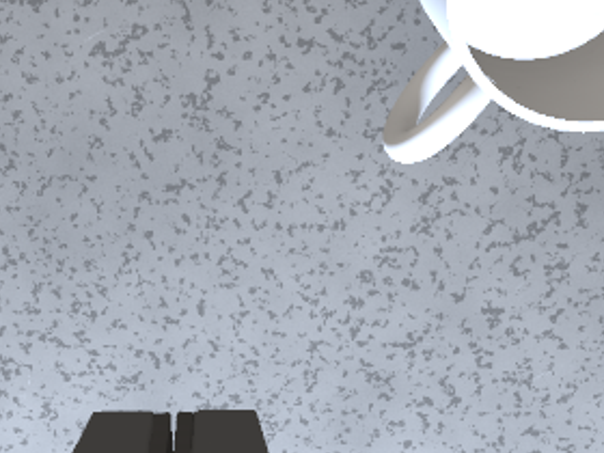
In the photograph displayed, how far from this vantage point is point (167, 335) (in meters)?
0.379

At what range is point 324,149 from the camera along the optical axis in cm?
34.8

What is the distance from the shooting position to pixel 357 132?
34.6 centimetres

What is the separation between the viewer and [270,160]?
35.0cm

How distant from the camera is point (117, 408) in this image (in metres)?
0.393

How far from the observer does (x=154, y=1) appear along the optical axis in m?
0.324
